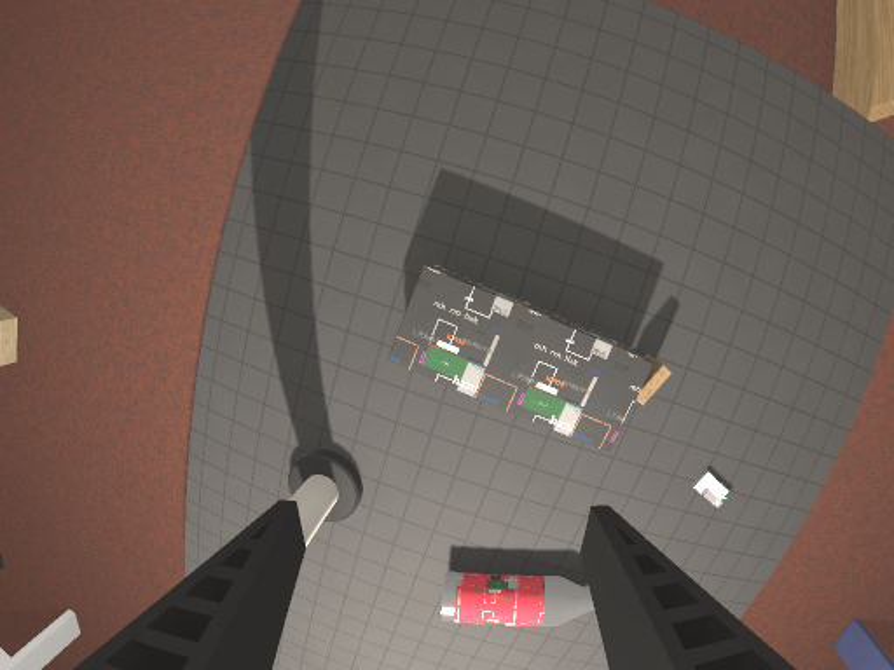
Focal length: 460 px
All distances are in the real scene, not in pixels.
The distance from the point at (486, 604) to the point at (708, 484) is 0.287m.
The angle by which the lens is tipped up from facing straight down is 12°.
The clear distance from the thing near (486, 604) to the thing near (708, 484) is 0.157m.
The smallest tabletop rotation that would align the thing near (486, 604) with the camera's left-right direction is 0°.
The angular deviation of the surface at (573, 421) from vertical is 90°.
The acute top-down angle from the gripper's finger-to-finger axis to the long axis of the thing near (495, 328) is 21°.
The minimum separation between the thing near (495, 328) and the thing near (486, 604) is 0.190m.
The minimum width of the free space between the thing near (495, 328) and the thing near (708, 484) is 0.148m.
